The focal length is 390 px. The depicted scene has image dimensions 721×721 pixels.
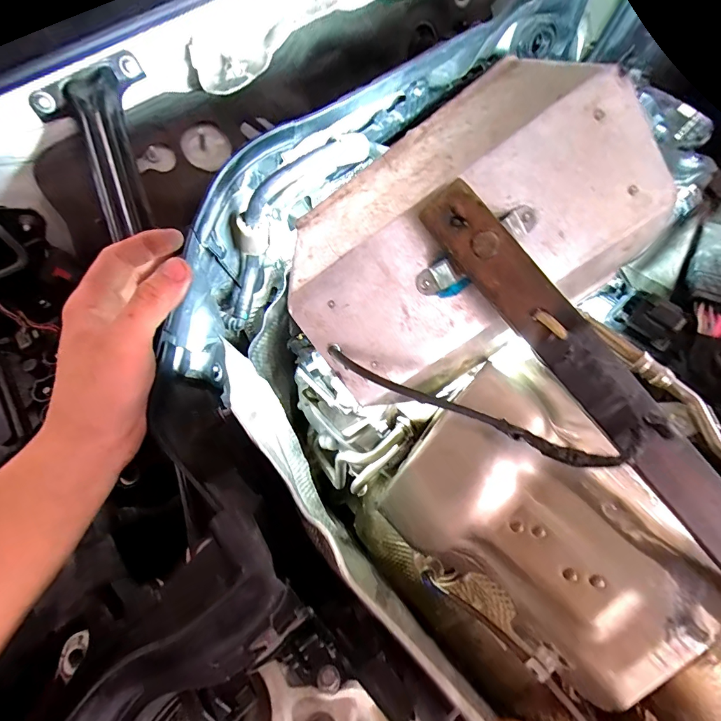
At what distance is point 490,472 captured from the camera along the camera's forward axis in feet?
0.857

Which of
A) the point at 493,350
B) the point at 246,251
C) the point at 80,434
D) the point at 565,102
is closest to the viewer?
the point at 80,434

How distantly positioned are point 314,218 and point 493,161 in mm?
120

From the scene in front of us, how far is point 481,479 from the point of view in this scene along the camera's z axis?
0.263m

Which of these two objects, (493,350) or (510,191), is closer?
(510,191)

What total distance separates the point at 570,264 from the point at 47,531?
33.5cm

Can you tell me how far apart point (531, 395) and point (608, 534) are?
0.103m

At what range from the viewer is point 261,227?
0.344 m

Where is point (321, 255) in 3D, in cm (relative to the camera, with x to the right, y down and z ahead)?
(-2.5, -6.8, 25.4)

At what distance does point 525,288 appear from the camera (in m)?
0.214

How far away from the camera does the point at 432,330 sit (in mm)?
259

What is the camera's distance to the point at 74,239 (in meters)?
0.432

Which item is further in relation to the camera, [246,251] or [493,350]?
[246,251]

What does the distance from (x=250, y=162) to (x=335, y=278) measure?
17.9cm

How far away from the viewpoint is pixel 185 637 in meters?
0.191

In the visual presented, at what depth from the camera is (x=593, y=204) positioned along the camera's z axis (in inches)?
9.54

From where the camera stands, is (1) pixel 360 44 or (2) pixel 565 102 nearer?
(2) pixel 565 102

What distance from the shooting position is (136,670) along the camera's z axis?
0.611 ft

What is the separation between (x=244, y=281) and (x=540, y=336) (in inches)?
11.35

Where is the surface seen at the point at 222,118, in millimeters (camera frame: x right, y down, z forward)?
(-160, -281, 452)

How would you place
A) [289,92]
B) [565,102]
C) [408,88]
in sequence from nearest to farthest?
[565,102] → [408,88] → [289,92]

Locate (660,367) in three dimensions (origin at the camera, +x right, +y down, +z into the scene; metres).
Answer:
(0.209, 0.005, 0.272)

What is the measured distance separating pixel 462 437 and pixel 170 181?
447 millimetres
